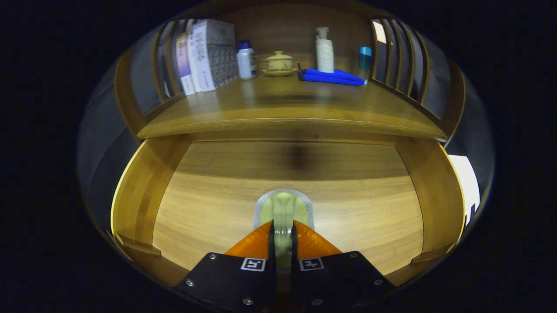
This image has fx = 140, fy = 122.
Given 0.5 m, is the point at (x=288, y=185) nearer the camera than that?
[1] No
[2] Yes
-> [2] Yes
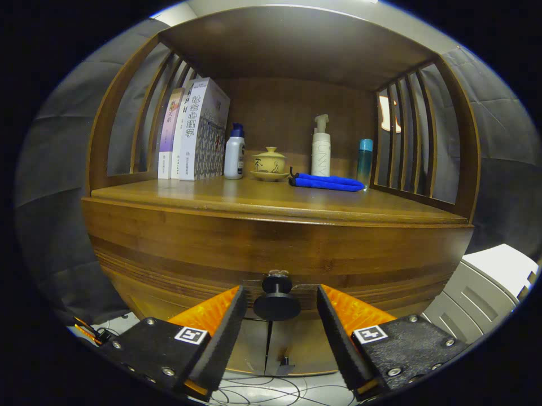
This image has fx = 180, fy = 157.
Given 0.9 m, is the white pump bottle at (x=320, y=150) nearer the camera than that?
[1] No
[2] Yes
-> [2] Yes
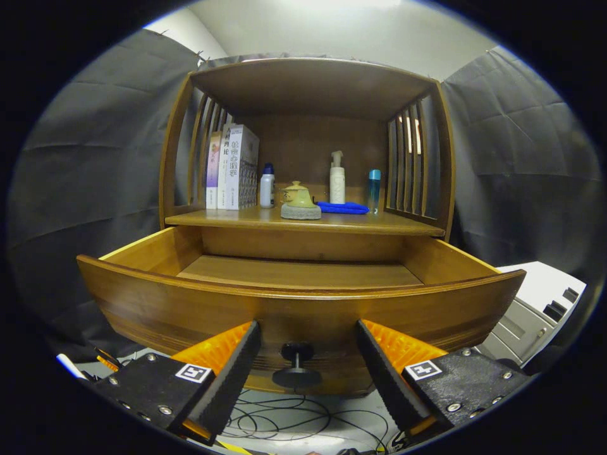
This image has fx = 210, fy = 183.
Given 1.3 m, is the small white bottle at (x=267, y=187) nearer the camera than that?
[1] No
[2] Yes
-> [2] Yes
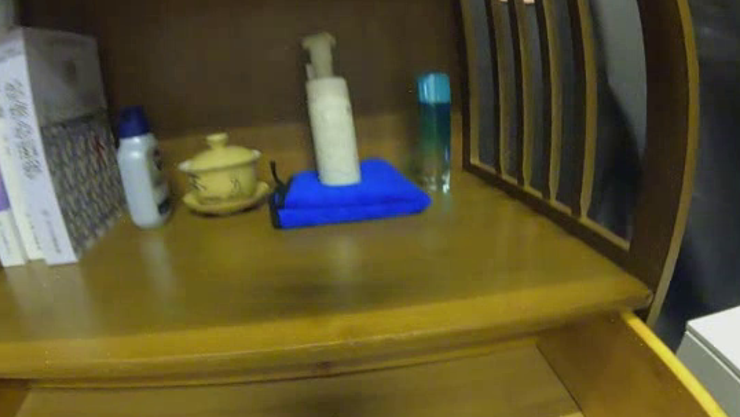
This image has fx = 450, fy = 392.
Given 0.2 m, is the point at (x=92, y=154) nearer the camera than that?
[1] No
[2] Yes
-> [1] No
